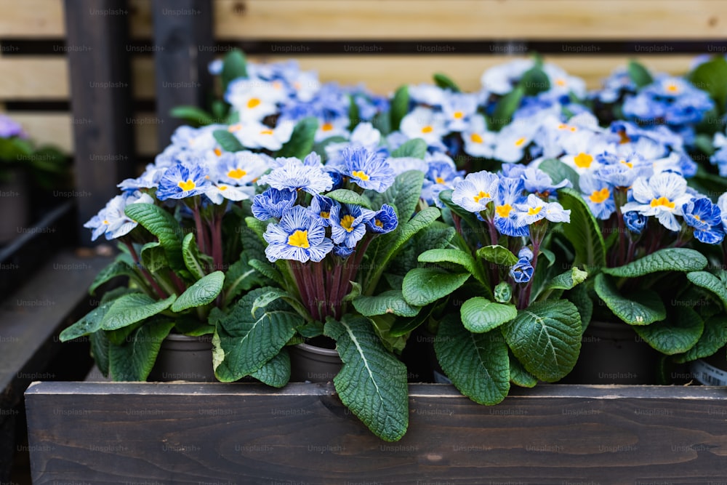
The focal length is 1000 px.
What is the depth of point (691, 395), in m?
0.930
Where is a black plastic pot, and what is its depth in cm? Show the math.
Pixel: (613, 357)
Edges: (579, 355), (659, 358)
Span in pixels = sqrt((659 - 579)^2 + (358 - 355)^2) = 80 px
Real span: about 7.9 cm
Distance from the camera = focal length * real span / span in pixels = 1000 * 7.9 / 80 = 98.8 cm
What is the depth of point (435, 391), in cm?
92.9
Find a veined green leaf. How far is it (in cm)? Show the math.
Pixel: (369, 378)
Edges: (343, 318), (397, 439)
Span in pixels = sqrt((397 - 343)^2 + (439 - 318)^2) = 133 px
Real span: about 12.0 cm
Distance from the camera = focal length * real span / span in pixels = 1000 * 12.0 / 133 = 90.2 cm
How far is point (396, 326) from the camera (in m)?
0.932
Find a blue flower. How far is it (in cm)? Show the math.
Pixel: (298, 178)
Edges: (261, 177), (332, 180)
Span in pixels = sqrt((332 - 261)^2 + (180 - 177)^2) = 71 px
Real span: about 6.5 cm
Distance from the camera = focal length * real span / span in pixels = 1000 * 6.5 / 71 = 91.5 cm
